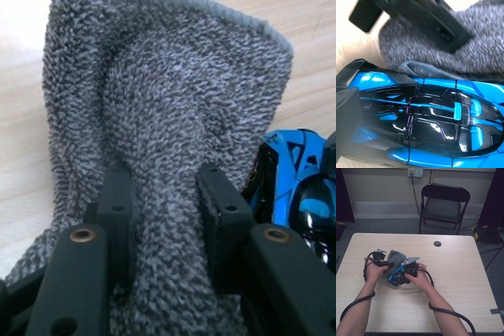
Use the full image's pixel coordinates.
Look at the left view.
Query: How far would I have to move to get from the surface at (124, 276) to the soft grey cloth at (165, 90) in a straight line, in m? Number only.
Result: 0.052
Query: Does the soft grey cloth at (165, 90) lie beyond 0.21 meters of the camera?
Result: Nope.
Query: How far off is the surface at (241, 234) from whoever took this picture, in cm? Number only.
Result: 7.2
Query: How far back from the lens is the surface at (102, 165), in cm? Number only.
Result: 8.7
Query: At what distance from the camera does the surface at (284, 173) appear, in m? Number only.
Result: 0.132
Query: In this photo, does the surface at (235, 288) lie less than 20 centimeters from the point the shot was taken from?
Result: Yep.
